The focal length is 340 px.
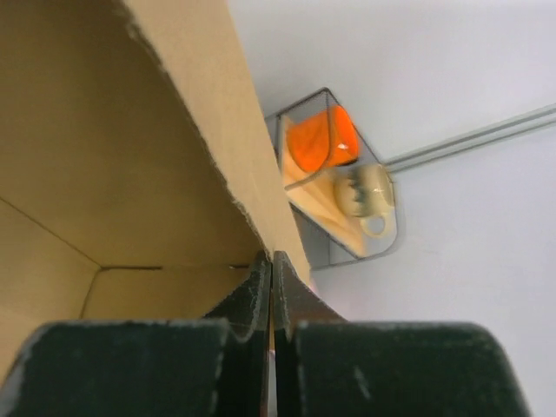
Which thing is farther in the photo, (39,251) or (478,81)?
(478,81)

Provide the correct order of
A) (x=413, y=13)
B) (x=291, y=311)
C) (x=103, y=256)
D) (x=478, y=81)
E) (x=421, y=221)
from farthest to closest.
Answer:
(x=421, y=221)
(x=478, y=81)
(x=413, y=13)
(x=103, y=256)
(x=291, y=311)

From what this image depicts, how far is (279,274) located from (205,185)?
0.093m

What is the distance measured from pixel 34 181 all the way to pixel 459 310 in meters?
0.644

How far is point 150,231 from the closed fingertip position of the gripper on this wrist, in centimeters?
11.4

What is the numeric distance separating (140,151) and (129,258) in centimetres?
11.9

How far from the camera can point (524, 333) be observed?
53.0 cm

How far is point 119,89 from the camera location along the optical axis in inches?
5.68

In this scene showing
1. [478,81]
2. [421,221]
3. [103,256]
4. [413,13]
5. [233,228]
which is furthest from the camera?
[421,221]

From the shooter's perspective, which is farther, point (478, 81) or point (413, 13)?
point (478, 81)

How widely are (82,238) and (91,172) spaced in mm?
80

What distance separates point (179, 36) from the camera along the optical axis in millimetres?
84

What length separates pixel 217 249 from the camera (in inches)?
9.35

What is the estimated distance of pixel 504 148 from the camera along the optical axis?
26.31 inches

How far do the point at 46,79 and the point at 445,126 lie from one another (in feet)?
2.331

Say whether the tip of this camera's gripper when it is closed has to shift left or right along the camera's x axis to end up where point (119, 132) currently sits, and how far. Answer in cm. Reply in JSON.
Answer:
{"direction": "left", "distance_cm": 7.4}

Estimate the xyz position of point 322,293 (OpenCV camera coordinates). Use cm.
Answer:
(10.5, 18.9, 76.8)

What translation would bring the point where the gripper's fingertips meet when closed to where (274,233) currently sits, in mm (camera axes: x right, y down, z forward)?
(1, -11, -5)

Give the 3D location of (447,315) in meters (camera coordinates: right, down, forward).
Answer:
(0.307, 0.190, 0.604)

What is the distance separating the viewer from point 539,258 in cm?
55.9

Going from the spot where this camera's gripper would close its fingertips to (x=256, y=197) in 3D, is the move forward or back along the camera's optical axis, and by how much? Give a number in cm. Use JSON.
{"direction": "back", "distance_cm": 2.1}

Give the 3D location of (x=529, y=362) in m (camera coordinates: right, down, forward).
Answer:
(0.386, 0.233, 0.512)

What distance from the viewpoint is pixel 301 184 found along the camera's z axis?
0.537 metres

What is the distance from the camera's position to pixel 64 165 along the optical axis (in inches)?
7.28

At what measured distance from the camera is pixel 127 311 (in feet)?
0.841

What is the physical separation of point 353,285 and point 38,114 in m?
0.672

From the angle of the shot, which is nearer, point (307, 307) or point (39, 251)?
point (307, 307)
